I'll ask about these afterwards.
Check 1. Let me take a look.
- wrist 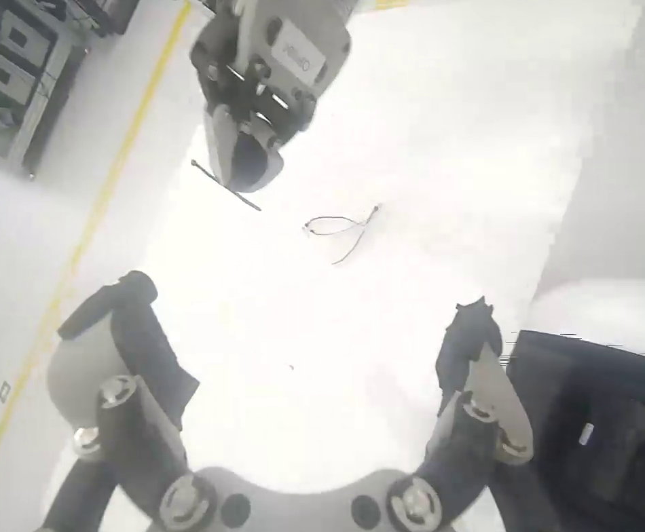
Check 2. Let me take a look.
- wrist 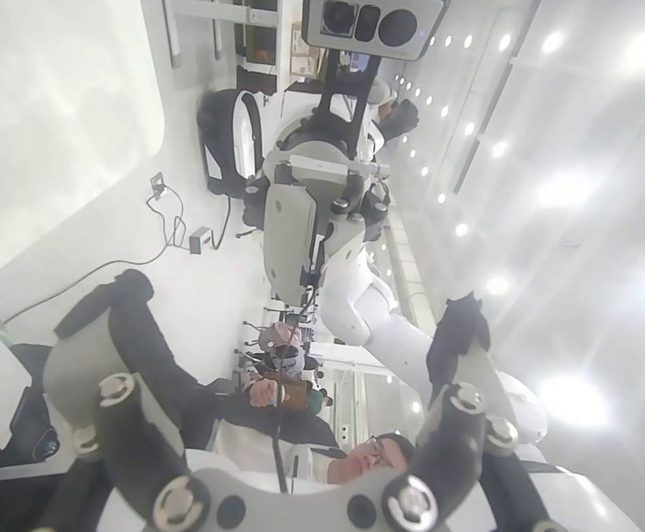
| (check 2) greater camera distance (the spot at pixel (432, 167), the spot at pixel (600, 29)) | spot at pixel (432, 167) |
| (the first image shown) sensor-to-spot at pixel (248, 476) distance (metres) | 0.355 |
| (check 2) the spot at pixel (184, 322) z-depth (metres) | 2.135 |
